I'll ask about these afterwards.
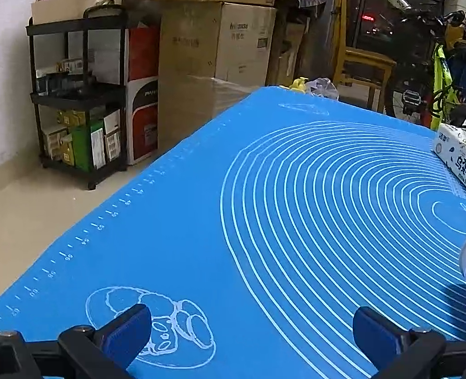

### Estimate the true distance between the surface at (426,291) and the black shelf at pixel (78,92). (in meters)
1.08

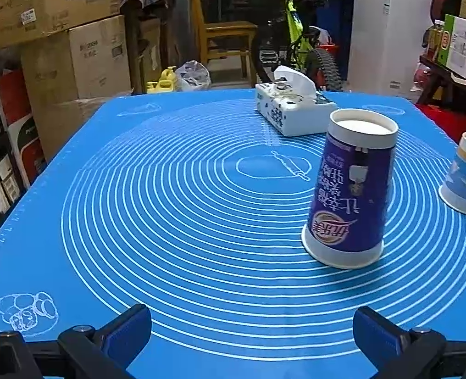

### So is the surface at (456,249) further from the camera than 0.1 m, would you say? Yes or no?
Yes

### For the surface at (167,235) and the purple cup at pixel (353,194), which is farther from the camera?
surface at (167,235)

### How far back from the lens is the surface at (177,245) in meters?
0.32

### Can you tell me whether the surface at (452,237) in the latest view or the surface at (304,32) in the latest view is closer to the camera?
surface at (452,237) in the latest view

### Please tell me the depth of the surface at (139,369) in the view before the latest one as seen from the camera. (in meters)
0.16

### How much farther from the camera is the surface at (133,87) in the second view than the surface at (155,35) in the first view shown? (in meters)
0.36

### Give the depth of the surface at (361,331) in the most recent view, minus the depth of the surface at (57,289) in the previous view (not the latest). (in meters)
-0.07

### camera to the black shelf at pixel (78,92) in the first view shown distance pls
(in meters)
0.99

